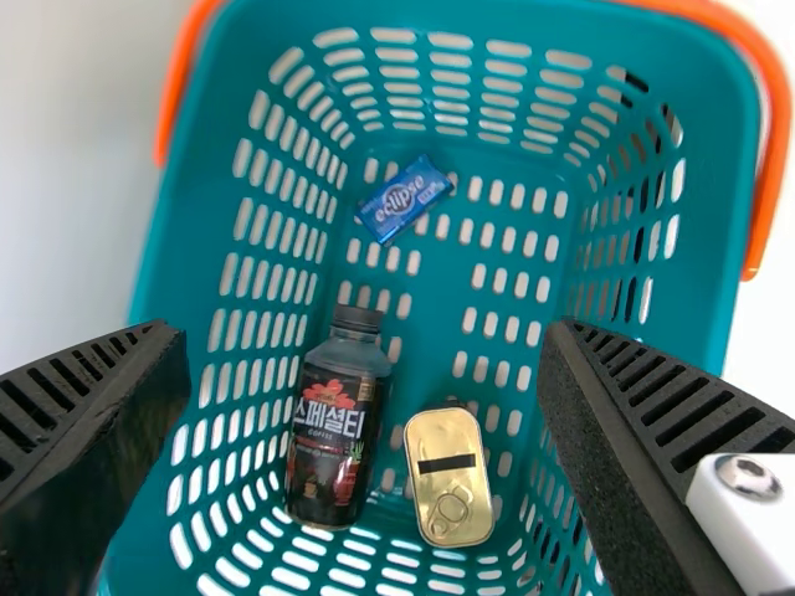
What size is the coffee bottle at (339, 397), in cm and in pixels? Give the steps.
Real size ≈ 16.1 cm
Endpoints: (314, 526), (358, 308)
Apparent size = sqrt((358 - 314)^2 + (526 - 308)^2) = 222 px
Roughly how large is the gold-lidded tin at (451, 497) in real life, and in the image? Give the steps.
Real size ≈ 10.1 cm
Endpoints: (437, 409), (460, 546)
Apparent size = sqrt((460 - 437)^2 + (546 - 409)^2) = 139 px
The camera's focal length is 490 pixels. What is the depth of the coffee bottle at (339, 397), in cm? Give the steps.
Distance from the camera = focal length * real size / apparent size = 490 * 16.1 / 222 = 35.5 cm
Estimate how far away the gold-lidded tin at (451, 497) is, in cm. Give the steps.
Distance from the camera = focal length * real size / apparent size = 490 * 10.1 / 139 = 35.6 cm
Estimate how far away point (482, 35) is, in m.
0.267
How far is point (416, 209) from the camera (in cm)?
39.2
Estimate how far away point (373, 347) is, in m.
0.374
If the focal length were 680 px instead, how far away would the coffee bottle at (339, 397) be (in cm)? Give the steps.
Distance from the camera = focal length * real size / apparent size = 680 * 16.1 / 222 = 49.3 cm
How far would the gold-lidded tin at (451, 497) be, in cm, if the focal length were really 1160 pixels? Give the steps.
Distance from the camera = focal length * real size / apparent size = 1160 * 10.1 / 139 = 84.3 cm
